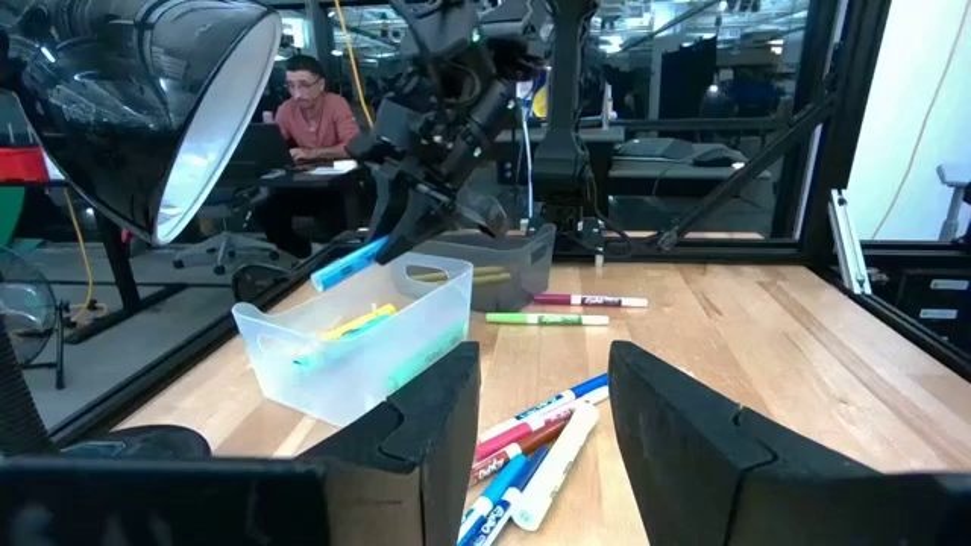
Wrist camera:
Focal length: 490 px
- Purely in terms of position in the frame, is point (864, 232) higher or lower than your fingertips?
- Higher
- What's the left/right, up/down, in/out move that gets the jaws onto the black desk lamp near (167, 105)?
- Left 145 millimeters, up 54 millimeters, forward 118 millimeters
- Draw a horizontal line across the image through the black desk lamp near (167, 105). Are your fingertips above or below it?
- Below
